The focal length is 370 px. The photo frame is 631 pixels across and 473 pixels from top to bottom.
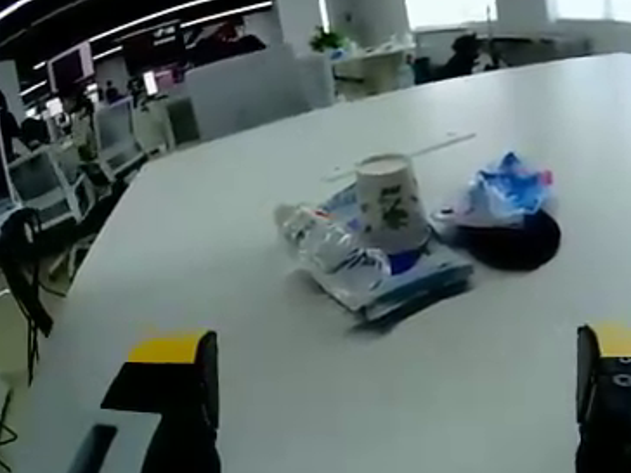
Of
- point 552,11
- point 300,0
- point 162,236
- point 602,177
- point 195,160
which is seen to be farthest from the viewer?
point 300,0

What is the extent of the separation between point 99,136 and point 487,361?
2940 millimetres

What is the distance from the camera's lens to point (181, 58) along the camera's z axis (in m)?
2.961

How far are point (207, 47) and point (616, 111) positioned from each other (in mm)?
2169

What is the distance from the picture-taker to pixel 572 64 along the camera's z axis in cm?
105.9

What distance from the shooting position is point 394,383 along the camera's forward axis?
23.8 centimetres

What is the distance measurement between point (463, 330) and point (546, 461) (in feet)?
0.414

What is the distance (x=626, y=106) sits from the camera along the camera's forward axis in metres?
0.560

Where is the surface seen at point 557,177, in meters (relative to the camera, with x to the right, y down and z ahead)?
(0.318, -0.070, 0.406)

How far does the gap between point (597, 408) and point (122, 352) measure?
382 mm

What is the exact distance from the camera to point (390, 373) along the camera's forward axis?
0.811 feet

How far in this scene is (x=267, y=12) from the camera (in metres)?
5.167

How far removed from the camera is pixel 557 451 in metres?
0.151

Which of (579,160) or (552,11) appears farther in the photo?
(552,11)

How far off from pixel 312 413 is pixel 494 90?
97.7cm

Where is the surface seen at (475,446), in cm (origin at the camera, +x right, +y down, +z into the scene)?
(8.6, 12.9, 17.8)

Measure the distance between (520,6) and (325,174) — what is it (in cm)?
287.0

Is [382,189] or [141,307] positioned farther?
[141,307]

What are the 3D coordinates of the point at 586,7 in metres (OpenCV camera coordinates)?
(1.886, -1.593, 1.687)

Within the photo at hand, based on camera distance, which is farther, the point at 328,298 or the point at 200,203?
the point at 200,203

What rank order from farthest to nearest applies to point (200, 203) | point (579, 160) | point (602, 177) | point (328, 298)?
point (200, 203), point (579, 160), point (602, 177), point (328, 298)

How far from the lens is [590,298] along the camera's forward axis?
0.762 ft

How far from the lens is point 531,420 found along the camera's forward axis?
177 mm
